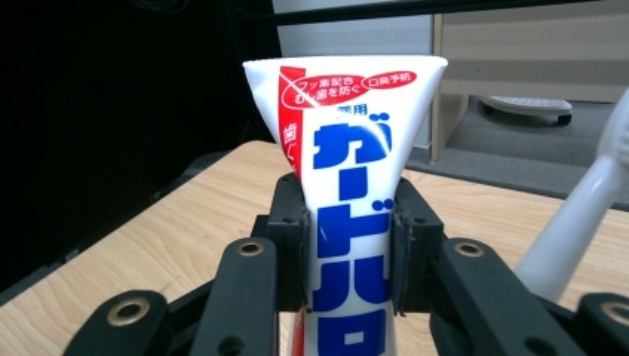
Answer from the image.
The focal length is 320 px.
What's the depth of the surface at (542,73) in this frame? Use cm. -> It's roughly 104.0 centimeters from the lens.
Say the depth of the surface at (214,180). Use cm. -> About 47.4 centimeters.
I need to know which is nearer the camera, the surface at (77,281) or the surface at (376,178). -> The surface at (376,178) is closer.
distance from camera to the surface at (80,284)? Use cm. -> It's 34.3 centimeters away.
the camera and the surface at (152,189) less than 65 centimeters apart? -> Nope.
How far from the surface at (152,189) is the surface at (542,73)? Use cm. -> approx 142.5 centimeters
